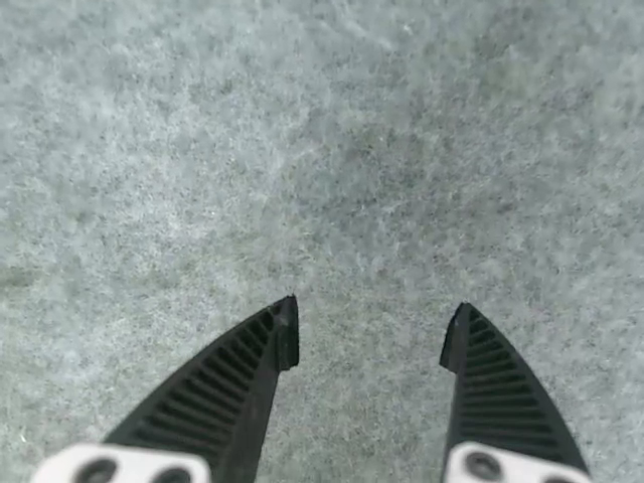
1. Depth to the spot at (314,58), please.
15.2 centimetres.
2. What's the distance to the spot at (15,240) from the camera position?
16.5 centimetres.
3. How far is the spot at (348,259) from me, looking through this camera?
16.3 centimetres.
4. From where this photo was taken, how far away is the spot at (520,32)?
15.0 centimetres.
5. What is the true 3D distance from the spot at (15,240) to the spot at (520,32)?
18.8 centimetres.
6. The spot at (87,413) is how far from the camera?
17.6 centimetres.
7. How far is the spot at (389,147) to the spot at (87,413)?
15.1 centimetres.
